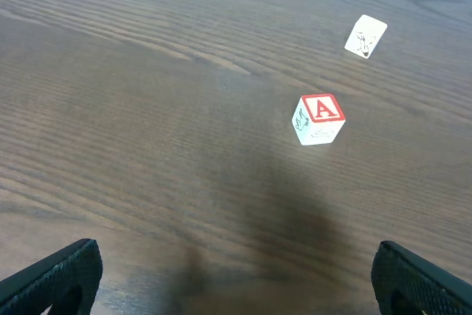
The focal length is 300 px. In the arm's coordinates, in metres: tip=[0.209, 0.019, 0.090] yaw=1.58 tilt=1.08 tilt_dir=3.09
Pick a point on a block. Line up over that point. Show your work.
Block: at (318, 121)
Where the gripper would land: (211, 305)
Gap right in the image ~ 0.074 m
Gap up in the image ~ 0.125 m
Image right, in the arm's axes = (cos(yaw), sin(yaw)) = (cos(1.58), sin(1.58)) = (-0.009, 1.000)
Image up, in the arm's axes = (-sin(yaw), cos(yaw)) = (-1.000, -0.009)
Move = gap right * image right + gap up * image up = 0.074 * (-0.009, 1.000) + 0.125 * (-1.000, -0.009) = (-0.126, 0.073) m
Goal = tip + move = (0.209, 0.019) + (-0.126, 0.073) = (0.083, 0.092) m
Length of the move = sqrt((-0.126)**2 + 0.073**2) = 0.146 m
Lined up before moving (within 0.02 m)? 0.146 >= 0.02, so no
